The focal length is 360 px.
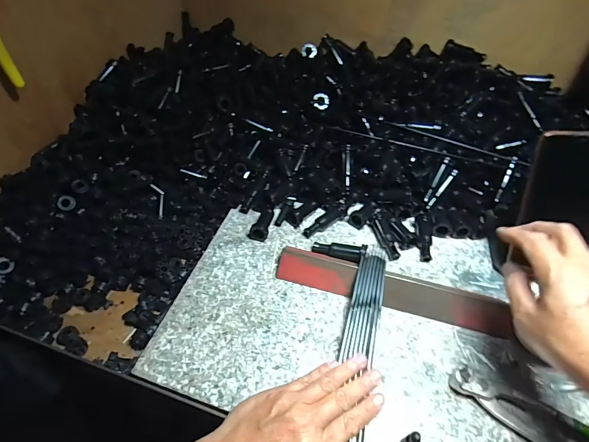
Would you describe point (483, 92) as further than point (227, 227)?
Yes

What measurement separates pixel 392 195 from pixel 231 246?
22.8 cm

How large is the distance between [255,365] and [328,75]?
0.481 metres

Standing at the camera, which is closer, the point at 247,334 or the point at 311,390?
the point at 311,390

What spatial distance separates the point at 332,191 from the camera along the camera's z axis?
0.496 meters

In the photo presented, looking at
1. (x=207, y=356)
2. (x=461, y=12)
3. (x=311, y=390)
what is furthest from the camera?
(x=461, y=12)

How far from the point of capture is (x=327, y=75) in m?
0.611

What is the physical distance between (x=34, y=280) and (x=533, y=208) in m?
0.571

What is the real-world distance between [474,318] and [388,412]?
146 mm

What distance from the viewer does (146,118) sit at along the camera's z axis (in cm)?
51.9

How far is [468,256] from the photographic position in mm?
472

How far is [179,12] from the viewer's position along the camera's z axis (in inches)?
27.22

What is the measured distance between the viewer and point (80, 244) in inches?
16.57

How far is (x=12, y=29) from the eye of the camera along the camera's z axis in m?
0.382

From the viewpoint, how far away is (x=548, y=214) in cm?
40.6

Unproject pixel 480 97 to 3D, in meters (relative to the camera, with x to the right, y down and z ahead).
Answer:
(0.285, -0.190, 0.556)

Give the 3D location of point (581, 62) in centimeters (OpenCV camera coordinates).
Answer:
(44.6, -24.6, 56.5)

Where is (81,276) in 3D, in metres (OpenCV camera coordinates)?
(-0.258, 0.067, 0.424)

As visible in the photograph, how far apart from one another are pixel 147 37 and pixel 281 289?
1.674 feet

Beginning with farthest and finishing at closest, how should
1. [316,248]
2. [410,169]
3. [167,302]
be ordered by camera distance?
[410,169] > [316,248] > [167,302]

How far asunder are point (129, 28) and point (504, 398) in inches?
27.85

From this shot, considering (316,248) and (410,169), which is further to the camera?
(410,169)

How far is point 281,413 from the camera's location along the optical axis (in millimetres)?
293
